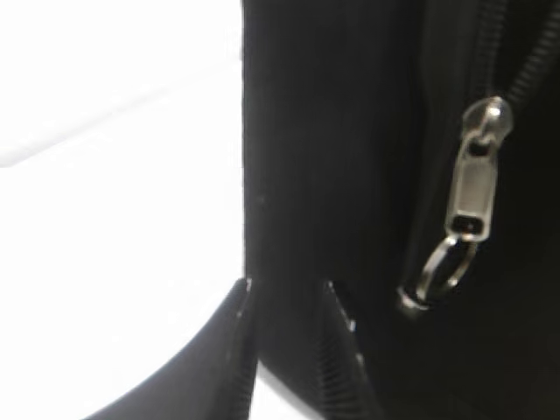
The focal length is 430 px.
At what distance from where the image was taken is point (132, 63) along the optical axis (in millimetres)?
415

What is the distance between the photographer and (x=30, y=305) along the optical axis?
0.756ft

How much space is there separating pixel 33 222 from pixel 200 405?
0.881ft

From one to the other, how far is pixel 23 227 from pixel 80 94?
158mm

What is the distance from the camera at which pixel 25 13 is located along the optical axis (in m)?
0.338

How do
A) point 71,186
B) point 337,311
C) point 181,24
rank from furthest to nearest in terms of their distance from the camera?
point 181,24, point 71,186, point 337,311

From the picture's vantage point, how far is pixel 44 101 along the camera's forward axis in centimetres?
37.3

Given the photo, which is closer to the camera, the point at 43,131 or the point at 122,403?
the point at 122,403

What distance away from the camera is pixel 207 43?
0.468 m

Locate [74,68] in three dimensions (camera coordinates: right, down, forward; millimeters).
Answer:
(-180, -111, 380)

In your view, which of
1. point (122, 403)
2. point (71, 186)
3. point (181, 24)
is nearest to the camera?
point (122, 403)

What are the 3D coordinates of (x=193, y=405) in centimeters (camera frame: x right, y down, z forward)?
(-1.3, 3.1, 6.4)

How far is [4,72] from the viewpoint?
1.124 feet

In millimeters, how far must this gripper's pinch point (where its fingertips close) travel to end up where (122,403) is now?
61

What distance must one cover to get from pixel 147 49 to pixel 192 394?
410 mm

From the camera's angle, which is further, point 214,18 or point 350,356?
point 214,18

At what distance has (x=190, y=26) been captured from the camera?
1.461 ft

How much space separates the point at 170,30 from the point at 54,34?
0.110m

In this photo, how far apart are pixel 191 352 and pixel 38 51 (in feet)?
1.176

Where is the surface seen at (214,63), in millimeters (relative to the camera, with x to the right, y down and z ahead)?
(-73, -148, 484)

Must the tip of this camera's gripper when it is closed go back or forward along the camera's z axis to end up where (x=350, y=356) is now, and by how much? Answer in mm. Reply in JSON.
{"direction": "back", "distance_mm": 38}

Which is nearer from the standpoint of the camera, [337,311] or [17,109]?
[337,311]

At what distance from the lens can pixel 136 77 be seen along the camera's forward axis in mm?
425

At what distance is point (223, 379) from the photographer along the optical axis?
0.073 meters

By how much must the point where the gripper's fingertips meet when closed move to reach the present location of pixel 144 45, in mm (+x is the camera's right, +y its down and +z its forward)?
(-133, -176, 297)
